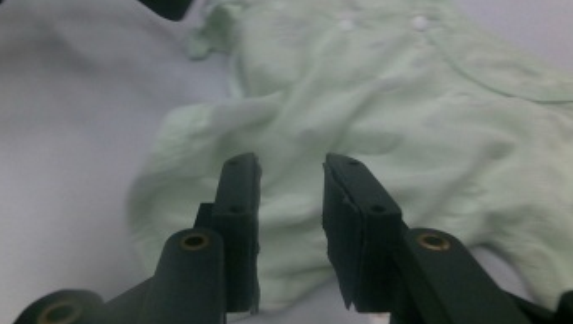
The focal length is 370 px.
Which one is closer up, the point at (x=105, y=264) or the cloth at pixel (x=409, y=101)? point at (x=105, y=264)
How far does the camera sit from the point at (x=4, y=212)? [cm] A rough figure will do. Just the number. 16
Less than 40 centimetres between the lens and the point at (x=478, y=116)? Yes.
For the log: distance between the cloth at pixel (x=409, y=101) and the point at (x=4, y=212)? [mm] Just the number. 204
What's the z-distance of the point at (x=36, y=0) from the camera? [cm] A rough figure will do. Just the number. 26
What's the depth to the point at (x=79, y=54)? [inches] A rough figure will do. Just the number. 9
